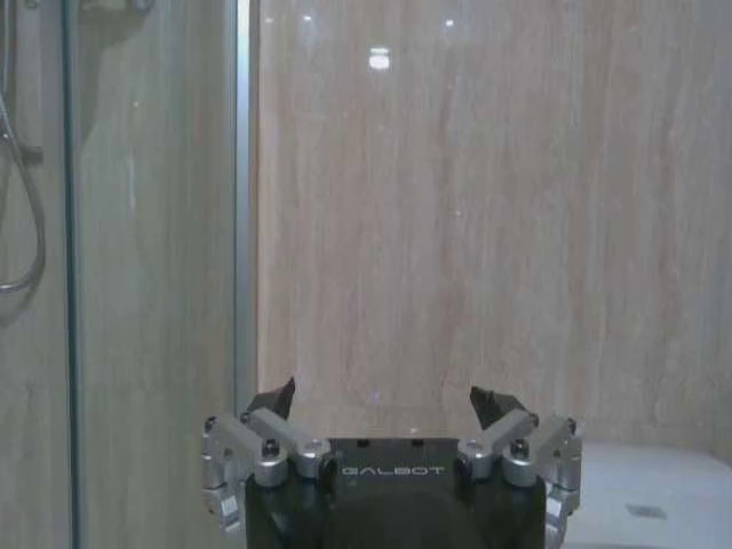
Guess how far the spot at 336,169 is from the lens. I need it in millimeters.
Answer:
717 mm
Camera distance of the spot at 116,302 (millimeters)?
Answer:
628 mm
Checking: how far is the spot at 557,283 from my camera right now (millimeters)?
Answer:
698 mm
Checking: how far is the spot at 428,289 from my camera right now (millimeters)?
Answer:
711 mm
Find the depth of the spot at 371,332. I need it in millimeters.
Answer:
721 mm
